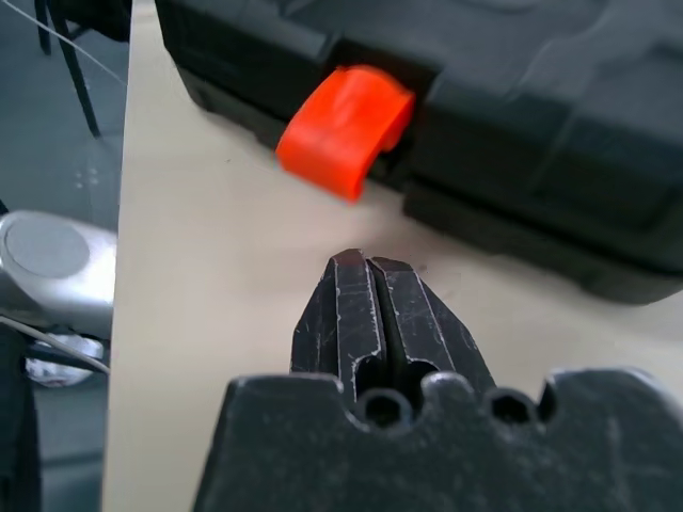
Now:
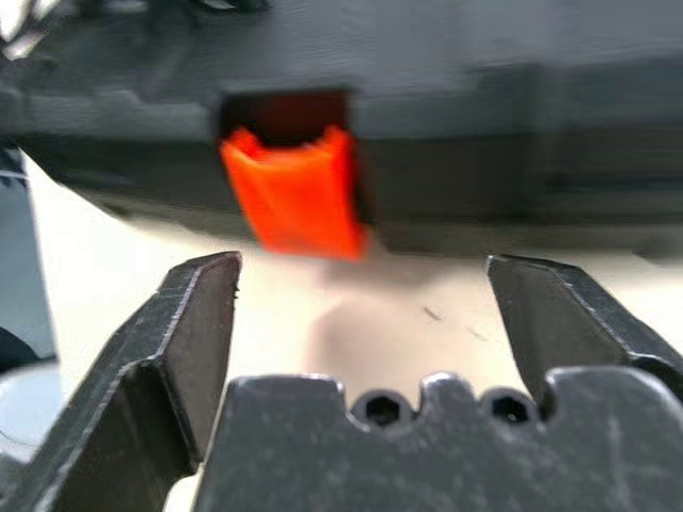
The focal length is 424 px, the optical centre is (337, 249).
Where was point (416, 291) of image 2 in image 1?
[412, 247]
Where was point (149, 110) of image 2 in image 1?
[283, 24]
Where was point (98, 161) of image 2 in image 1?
[219, 47]
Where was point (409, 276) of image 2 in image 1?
[411, 235]
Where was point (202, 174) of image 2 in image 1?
[297, 87]
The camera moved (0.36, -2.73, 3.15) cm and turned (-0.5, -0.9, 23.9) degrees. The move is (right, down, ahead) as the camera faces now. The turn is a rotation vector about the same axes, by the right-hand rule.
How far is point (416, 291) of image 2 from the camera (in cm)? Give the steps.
Same point in image 1: (412, 247)
Lens distortion: small
Corrected for the turn = (412, 247) rotated by (0.5, 0.9, -23.9) degrees = (411, 212)
Parallax in y = 212 - 291 = -79 px
Pixels from centre = 212 - 249 = -37 px
Depth = (focal length * move down - pixels from centre * move ahead) / parallax = (424 * (-2.73) - (-37) * 3.15) / (-79) = (-1157.52 - (-116.55)) / (-79) = -1040.97 / (-79) = 13.2 cm
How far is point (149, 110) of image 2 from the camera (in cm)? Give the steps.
Same point in image 1: (283, 24)
Lens distortion: small
Corrected for the turn = (283, 24) rotated by (0.5, 0.9, -23.9) degrees = (202, 60)
Parallax in x = 202 - 149 = 53 px
Pixels from centre = 202 - 337 = -135 px
Depth = (focal length * move right - pixels from centre * move ahead) / parallax = (424 * 0.36 - (-135) * 3.15) / 53 = (152.64 - (-425.25)) / 53 = 577.89 / 53 = 10.9 cm
